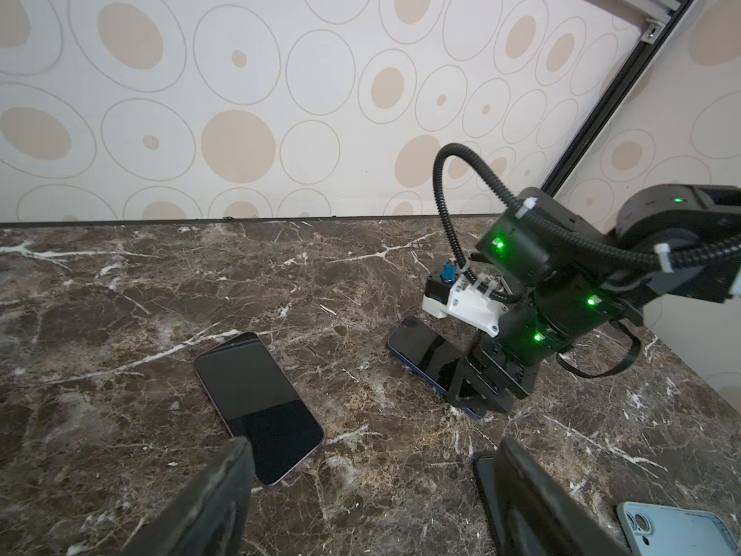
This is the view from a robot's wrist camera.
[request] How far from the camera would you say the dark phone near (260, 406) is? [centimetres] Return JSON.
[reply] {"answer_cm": 31.3}
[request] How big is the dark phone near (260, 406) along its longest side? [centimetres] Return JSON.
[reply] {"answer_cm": 14.3}
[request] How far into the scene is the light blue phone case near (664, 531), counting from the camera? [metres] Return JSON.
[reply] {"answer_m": 0.349}
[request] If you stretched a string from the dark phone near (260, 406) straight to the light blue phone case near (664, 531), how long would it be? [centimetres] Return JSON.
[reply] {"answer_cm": 46.6}
